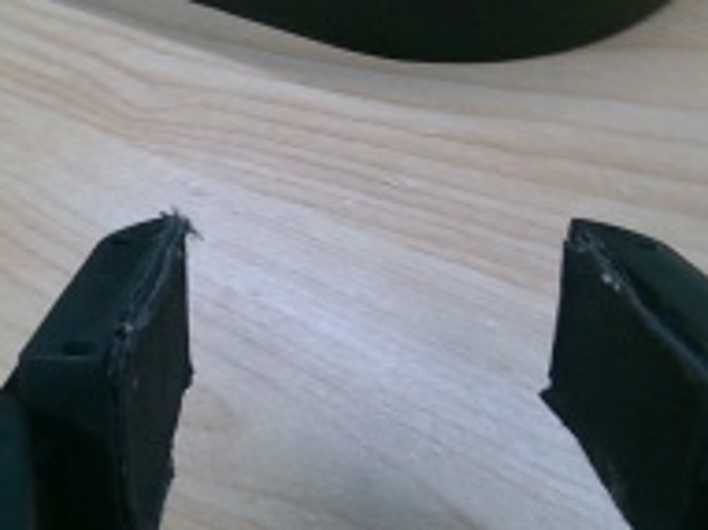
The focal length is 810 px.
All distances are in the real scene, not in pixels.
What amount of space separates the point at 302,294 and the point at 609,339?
0.247 feet

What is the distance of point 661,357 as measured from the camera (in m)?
0.08

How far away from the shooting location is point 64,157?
6.86 inches

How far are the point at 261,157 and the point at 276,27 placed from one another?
0.04 m

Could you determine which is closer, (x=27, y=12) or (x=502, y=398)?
(x=502, y=398)

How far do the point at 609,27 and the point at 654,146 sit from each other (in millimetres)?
34

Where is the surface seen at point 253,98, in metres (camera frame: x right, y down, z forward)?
(-0.023, -0.039, 0.184)

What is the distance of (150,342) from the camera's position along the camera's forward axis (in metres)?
0.08

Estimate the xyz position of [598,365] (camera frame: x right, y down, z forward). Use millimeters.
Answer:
(27, 11, 92)

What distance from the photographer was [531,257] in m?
0.16

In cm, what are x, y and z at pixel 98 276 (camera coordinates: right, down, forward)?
(-2.7, 0.1, 8.5)

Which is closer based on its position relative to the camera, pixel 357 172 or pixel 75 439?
pixel 75 439

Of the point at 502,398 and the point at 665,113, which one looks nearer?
the point at 502,398

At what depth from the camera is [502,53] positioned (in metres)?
0.19

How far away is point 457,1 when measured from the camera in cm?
17.5

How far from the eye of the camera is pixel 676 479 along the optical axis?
3.04 inches

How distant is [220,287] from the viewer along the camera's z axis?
15.6cm

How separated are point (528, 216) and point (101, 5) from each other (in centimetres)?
12.1

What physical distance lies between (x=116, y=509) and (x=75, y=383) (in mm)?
13

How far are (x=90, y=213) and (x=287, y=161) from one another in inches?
1.69

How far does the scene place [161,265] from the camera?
0.09m

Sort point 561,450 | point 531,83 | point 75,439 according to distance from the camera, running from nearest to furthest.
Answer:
point 75,439, point 561,450, point 531,83

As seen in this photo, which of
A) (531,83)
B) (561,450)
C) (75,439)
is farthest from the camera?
(531,83)
